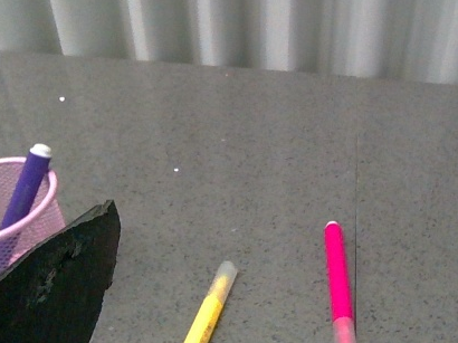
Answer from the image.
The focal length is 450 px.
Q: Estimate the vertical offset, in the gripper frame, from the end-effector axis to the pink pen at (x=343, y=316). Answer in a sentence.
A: The gripper's vertical error to the pink pen at (x=343, y=316), expressed in its own frame, is 21.2 centimeters down.
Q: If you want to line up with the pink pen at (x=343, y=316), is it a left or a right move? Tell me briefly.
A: Easy: right.
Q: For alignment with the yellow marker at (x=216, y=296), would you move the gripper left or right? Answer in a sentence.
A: That's left.
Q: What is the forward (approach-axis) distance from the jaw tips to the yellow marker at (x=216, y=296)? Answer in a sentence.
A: It's 14.9 centimeters.
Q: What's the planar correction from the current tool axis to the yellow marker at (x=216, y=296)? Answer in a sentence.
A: Shift 4.4 centimeters to the left and 20.9 centimeters down.
